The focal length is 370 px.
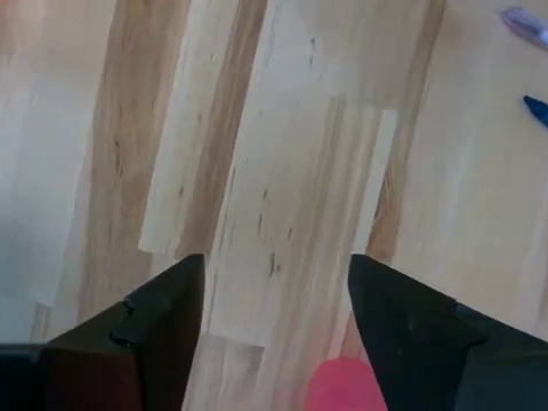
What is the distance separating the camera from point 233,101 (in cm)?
21.4

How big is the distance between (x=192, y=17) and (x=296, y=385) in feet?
0.737

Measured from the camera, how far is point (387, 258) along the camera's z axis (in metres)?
0.218

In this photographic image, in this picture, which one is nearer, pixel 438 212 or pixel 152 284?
pixel 152 284

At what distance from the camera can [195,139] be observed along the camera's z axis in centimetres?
21.4

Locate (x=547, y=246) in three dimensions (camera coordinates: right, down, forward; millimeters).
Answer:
(155, 23, 218)

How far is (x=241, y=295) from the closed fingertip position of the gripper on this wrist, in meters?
0.114

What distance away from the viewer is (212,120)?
21.4 centimetres

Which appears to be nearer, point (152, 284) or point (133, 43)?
point (152, 284)

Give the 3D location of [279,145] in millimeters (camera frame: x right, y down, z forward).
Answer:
(3, -35, 215)

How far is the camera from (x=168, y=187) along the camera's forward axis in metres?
0.215

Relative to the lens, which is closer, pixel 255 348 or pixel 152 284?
pixel 152 284

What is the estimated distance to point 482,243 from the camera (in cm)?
21.8

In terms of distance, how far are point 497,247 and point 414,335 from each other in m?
0.173

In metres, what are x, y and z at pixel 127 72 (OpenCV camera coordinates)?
(-0.087, -0.079, 0.213)

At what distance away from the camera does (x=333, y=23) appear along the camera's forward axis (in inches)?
8.40

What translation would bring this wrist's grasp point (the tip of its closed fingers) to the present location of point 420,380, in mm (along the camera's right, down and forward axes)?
(26, 15, -36)

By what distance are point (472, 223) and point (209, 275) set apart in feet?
0.506

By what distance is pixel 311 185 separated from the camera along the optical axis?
0.708 ft

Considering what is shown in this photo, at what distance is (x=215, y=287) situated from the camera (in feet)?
0.711

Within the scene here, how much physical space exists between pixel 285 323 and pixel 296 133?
11.1cm

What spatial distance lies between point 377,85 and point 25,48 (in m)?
0.210

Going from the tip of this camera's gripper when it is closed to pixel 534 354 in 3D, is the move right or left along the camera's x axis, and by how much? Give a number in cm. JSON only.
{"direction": "right", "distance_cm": 3.2}

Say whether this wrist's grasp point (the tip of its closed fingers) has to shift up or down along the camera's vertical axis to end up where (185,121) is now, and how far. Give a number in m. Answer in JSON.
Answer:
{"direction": "up", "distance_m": 0.069}

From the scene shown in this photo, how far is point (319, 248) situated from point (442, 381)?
14.9cm
